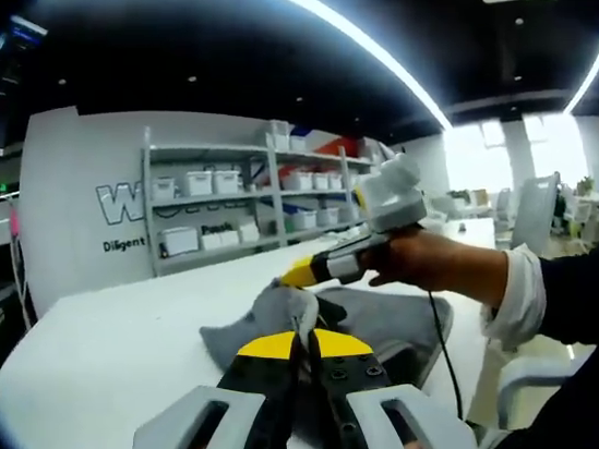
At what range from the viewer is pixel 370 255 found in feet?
0.743

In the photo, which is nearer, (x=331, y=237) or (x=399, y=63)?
(x=331, y=237)

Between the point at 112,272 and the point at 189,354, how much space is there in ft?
8.358

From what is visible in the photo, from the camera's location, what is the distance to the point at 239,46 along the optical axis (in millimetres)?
1838

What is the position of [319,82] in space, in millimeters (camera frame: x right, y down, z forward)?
(268, -2010, 2826)

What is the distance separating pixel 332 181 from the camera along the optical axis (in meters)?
3.664

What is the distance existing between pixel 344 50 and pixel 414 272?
9.729 ft

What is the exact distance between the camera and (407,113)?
409.7 cm

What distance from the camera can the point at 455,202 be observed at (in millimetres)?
2881

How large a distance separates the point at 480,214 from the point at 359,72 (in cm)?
268.3

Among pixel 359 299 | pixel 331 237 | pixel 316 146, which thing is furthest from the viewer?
pixel 316 146

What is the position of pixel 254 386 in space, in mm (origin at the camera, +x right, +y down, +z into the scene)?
(-16, 55, 64)

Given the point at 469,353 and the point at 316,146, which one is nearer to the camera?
the point at 469,353

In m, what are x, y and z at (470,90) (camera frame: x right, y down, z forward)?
(3.359, -2.676, 3.061)

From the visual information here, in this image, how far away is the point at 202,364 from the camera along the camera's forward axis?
0.277m

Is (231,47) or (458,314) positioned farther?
(231,47)

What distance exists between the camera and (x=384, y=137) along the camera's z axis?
5321mm

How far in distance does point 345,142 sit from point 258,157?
255.0 cm

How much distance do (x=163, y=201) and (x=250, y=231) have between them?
1.190 metres

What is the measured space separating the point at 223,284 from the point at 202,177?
1745 millimetres

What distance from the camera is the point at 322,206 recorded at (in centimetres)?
424.3

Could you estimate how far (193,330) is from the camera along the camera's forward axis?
39.5 cm

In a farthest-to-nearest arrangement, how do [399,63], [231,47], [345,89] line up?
[345,89] > [399,63] > [231,47]
